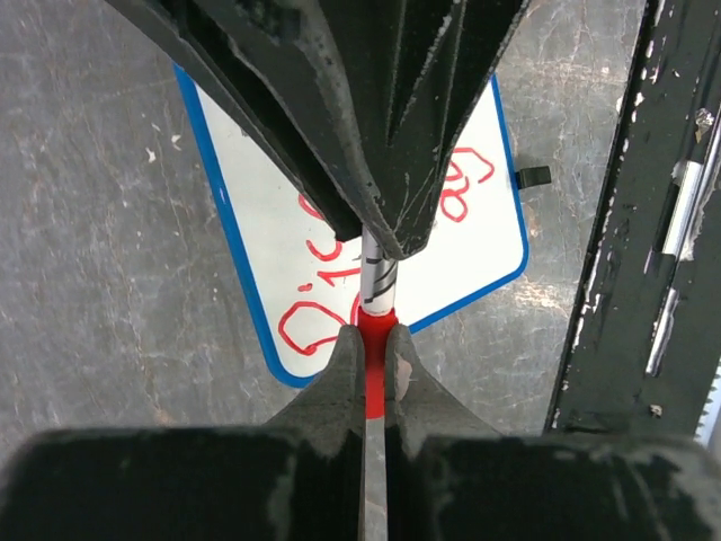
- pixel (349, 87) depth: 7.3 centimetres
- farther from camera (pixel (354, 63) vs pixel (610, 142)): pixel (610, 142)
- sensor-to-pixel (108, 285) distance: 42.4 centimetres
